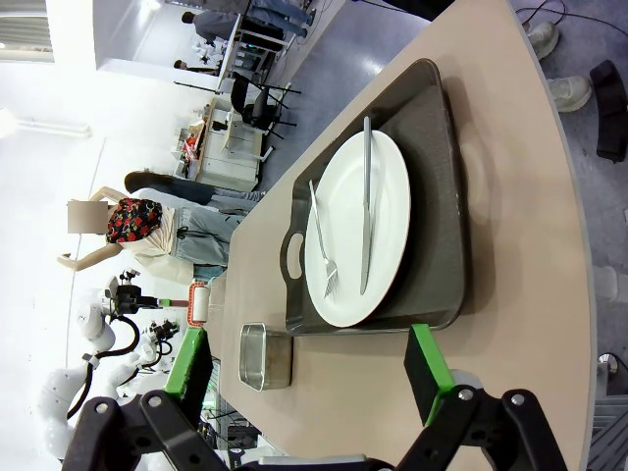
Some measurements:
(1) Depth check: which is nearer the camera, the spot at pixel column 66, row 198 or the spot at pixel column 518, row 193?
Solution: the spot at pixel column 518, row 193
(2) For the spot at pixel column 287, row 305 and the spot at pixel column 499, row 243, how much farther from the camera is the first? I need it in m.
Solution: 0.36 m
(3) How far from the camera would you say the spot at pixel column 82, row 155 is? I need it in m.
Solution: 4.46 m
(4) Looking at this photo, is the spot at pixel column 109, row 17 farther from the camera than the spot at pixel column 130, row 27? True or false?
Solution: false
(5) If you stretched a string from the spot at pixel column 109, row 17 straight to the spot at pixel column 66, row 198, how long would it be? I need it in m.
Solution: 2.66 m
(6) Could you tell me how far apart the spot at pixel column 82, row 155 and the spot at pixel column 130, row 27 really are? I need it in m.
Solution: 2.02 m
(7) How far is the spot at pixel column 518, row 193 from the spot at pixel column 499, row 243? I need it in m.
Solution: 0.04 m
